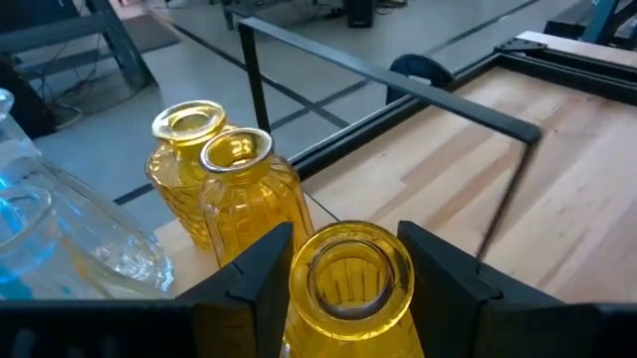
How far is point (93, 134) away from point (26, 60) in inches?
37.61

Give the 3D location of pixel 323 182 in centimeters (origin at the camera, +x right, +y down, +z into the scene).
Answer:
(0.4, 0.1, 35.9)

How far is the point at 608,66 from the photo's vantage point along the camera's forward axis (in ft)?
1.531

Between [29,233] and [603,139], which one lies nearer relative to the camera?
[29,233]

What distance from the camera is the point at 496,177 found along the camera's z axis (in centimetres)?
34.4

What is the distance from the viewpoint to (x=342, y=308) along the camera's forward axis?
97 millimetres

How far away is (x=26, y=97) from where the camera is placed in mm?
2120

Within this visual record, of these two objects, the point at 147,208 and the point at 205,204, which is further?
the point at 147,208

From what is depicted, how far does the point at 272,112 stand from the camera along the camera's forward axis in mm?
2215

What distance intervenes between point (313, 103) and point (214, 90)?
83.9 cm

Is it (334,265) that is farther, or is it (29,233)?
(29,233)

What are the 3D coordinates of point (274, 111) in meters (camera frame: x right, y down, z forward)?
(-0.320, -0.483, 2.227)

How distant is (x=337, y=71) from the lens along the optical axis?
2.620 m

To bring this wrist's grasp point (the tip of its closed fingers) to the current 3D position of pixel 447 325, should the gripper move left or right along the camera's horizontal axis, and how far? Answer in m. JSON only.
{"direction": "right", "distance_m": 0.019}

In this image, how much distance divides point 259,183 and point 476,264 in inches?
4.23

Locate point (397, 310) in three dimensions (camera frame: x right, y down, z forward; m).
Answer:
(0.022, 0.037, 0.092)

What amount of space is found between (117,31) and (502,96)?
2834mm

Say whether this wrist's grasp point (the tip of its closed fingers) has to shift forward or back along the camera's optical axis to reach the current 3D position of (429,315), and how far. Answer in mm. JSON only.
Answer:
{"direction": "back", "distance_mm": 27}

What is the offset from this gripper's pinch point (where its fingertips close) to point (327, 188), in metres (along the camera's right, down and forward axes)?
(-0.002, -0.012, 0.242)

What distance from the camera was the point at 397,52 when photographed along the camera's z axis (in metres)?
2.818

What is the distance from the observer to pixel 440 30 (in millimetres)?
3108

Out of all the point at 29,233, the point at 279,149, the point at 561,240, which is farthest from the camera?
the point at 279,149

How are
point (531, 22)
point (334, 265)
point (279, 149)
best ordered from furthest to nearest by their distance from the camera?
1. point (531, 22)
2. point (279, 149)
3. point (334, 265)

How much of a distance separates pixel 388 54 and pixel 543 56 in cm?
246.3

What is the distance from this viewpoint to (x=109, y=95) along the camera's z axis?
2.584 meters

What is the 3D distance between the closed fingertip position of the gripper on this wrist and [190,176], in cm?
12.5

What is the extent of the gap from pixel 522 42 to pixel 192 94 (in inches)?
94.95
